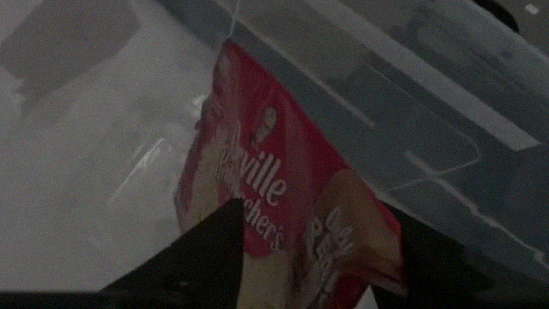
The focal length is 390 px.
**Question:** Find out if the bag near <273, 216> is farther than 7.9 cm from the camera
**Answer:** Yes.

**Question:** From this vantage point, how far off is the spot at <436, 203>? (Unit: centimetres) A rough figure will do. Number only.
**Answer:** 24

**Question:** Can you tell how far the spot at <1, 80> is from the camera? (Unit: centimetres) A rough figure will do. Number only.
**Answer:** 24

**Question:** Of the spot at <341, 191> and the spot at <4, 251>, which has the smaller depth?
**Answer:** spot at <341, 191>

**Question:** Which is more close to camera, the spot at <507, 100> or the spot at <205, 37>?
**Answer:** spot at <507, 100>

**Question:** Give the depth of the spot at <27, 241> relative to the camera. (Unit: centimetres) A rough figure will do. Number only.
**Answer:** 23

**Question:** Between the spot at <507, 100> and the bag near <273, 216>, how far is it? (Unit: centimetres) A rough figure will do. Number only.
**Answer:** 8

